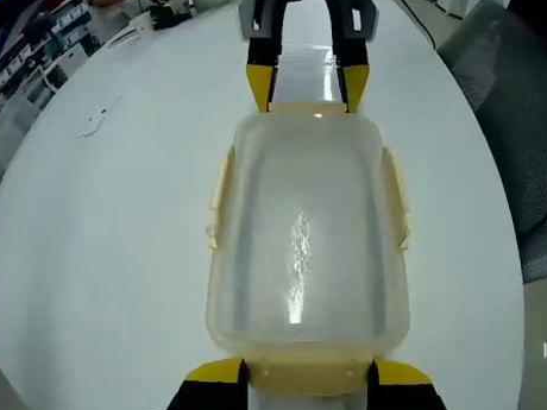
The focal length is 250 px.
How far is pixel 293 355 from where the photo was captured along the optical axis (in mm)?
100

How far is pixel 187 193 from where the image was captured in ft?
0.752

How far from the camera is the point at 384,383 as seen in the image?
2.88 inches

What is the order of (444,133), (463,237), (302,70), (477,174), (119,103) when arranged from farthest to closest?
(119,103) → (302,70) → (444,133) → (477,174) → (463,237)

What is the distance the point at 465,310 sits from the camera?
5.51 inches

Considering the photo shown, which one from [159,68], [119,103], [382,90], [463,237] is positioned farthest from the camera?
[159,68]

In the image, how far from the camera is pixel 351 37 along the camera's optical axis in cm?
14.4

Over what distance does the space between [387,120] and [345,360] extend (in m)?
0.237

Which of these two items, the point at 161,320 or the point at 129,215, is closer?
the point at 161,320

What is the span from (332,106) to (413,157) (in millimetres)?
95

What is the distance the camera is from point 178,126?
0.283m

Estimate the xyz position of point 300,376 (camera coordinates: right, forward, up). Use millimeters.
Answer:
(10, 98, -80)

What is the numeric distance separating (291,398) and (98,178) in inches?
12.88

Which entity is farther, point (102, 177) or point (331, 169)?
point (102, 177)

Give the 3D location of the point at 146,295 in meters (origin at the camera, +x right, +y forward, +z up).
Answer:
(-0.111, 0.187, -0.072)

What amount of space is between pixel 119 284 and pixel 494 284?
13.24 inches

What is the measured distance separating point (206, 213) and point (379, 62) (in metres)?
0.318

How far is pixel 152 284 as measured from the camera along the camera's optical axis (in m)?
0.191

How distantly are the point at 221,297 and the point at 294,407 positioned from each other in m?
0.093

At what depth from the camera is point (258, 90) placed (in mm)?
177

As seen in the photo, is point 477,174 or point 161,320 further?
point 477,174

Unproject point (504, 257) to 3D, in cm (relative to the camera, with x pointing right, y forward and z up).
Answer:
(20.7, 15.2, -3.9)

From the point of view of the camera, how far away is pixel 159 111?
0.311m
